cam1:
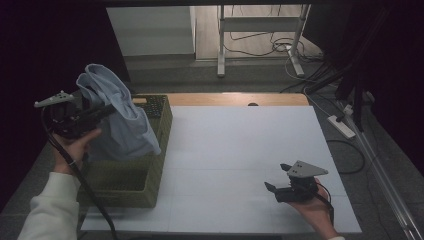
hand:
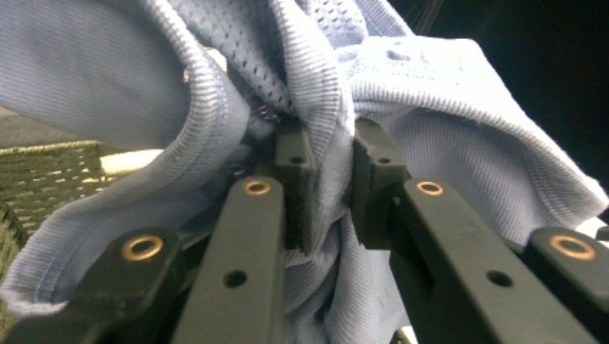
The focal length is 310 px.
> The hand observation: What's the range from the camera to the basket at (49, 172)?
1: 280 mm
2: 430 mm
1
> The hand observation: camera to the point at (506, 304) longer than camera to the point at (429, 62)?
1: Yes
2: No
2
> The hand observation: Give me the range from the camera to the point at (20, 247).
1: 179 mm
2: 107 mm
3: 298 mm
3
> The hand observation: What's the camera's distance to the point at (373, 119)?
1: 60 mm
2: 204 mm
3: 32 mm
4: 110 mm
4
